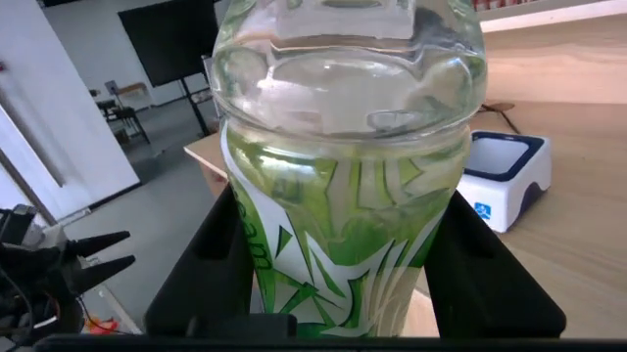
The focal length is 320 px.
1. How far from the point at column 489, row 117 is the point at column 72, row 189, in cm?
338.8 cm
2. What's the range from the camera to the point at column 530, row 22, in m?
0.492 m
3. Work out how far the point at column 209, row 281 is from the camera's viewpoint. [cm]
7.5 cm
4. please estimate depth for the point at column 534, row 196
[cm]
37.6 cm
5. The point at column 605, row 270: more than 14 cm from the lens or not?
Yep
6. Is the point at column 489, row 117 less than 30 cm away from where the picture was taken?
Nope
